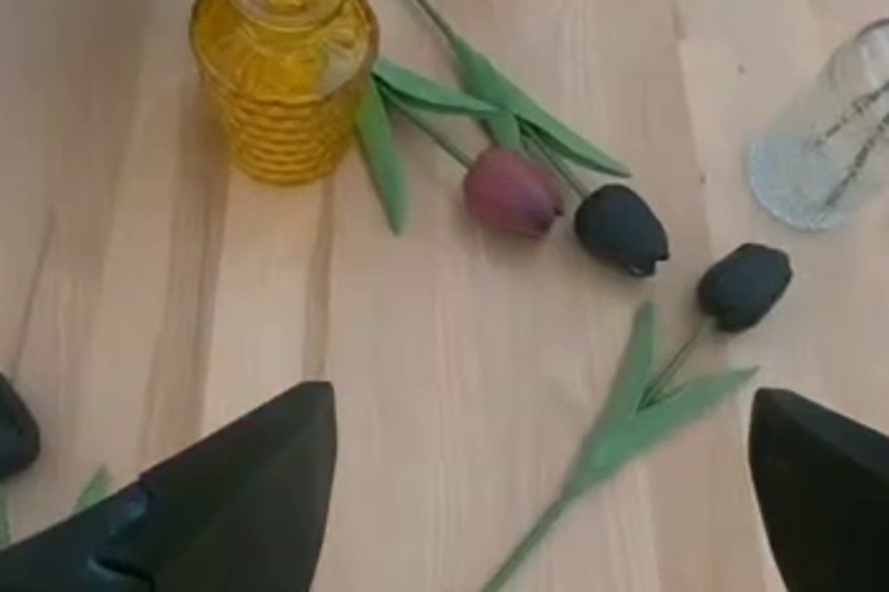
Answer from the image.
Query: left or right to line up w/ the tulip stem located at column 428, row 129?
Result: It's left for the tulip stem located at column 428, row 129.
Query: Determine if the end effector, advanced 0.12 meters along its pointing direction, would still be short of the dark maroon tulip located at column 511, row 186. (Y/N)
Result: Y
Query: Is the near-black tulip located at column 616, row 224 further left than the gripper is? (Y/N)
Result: N
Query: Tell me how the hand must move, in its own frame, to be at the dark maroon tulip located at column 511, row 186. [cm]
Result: Move the gripper 0.5 centimeters right, 3.4 centimeters down and 25.5 centimeters forward.
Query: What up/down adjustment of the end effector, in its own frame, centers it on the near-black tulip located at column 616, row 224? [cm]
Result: For the arm to point straight at the near-black tulip located at column 616, row 224, its up/down shift in gripper coordinates is 5.0 centimeters down.
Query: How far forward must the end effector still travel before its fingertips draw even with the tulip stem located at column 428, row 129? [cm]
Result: Approx. 29.7 centimeters.
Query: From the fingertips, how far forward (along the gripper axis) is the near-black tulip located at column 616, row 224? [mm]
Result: Approximately 250 millimeters.
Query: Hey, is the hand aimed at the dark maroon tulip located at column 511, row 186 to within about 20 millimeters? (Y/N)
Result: N
